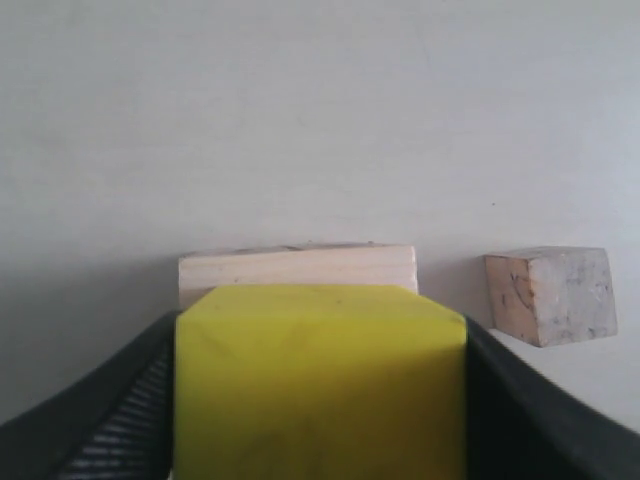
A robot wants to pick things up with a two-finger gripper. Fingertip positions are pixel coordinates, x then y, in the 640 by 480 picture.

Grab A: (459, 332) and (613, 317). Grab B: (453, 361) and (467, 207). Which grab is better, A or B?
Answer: A

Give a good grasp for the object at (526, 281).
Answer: [[505, 354], [565, 226]]

